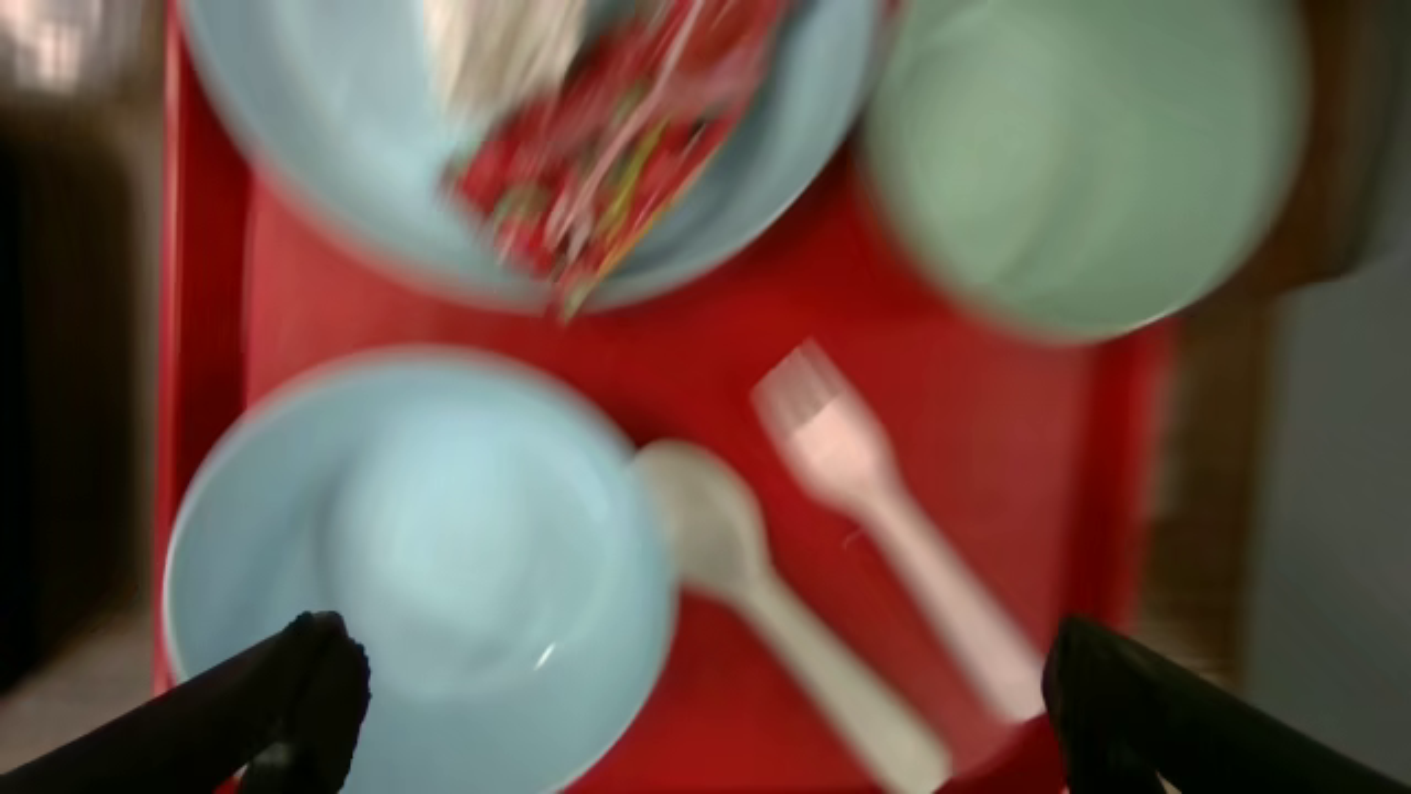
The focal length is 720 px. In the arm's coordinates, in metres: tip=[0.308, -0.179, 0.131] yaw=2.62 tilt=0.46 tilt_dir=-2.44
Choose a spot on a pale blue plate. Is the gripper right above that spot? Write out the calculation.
Pale blue plate: at (311, 65)
Spot straight below the gripper: (640, 509)
Gap right in the image ≈ -0.092 m
Gap up in the image ≈ 0.124 m
Image right, in the arm's axes = (cos(yaw), sin(yaw)) = (cos(2.62), sin(2.62)) = (-0.867, 0.498)
Image up, in the arm's axes = (-sin(yaw), cos(yaw)) = (-0.498, -0.867)
Move = gap right × image right + gap up × image up = -0.092 × (-0.867, 0.498) + 0.124 × (-0.498, -0.867) = (0.018, -0.153) m
New position = tip + move = (0.308, -0.179) + (0.018, -0.153) = (0.326, -0.332) m
Length of the move = √(0.018² + (-0.153)²) = 0.154 m
Lined up (within 0.02 m)? 0.154 ≥ 0.02, so no
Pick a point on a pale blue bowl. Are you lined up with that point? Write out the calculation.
Pale blue bowl: at (419, 499)
Spot straight below the gripper: (640, 509)
Gap right in the image ≈ -0.064 m
Gap up in the image ≈ -0.001 m
Image right, in the arm's axes = (cos(yaw), sin(yaw)) = (cos(2.62), sin(2.62)) = (-0.867, 0.498)
Image up, in the arm's axes = (-sin(yaw), cos(yaw)) = (-0.498, -0.867)
Move = gap right × image right + gap up × image up = -0.064 × (-0.867, 0.498) + (-0.001) × (-0.498, -0.867) = (0.056, -0.031) m
New position = tip + move = (0.308, -0.179) + (0.056, -0.031) = (0.364, -0.210) m
Length of the move = √(0.056² + (-0.031)²) = 0.064 m
Lined up (within 0.02 m)? 0.064 ≥ 0.02, so no
